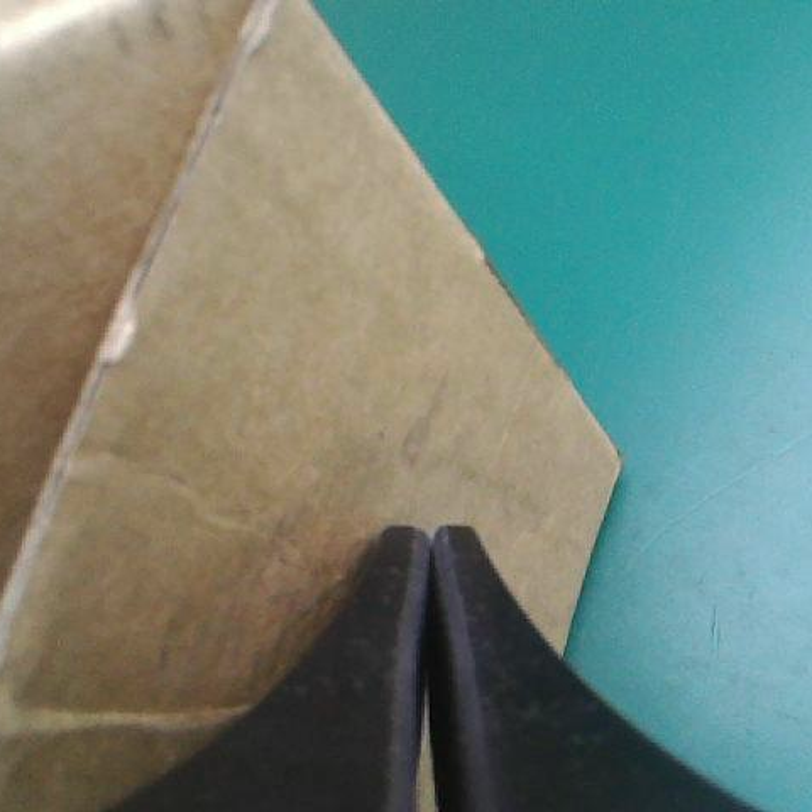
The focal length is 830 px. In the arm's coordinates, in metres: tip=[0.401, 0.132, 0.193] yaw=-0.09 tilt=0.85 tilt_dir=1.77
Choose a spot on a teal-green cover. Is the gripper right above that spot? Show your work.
Teal-green cover: at (762, 252)
Where the gripper would land: (558, 669)
Error right in the image: about 0.069 m
Error up in the image: about 0.120 m
Image right, in the arm's axes = (cos(yaw), sin(yaw)) = (cos(-0.09), sin(-0.09)) = (0.996, -0.090)
Image up, in the arm's axes = (-sin(yaw), cos(yaw)) = (0.090, 0.996)
Move = error right * image right + error up * image up = 0.069 * (0.996, -0.090) + 0.120 * (0.090, 0.996) = (0.080, 0.113) m
Goal = tip + move = (0.401, 0.132) + (0.080, 0.113) = (0.481, 0.245) m
Distance to move = sqrt(0.080^2 + 0.113^2) = 0.138 m
Lined up (within 0.02 m)? 0.138 >= 0.02, so no
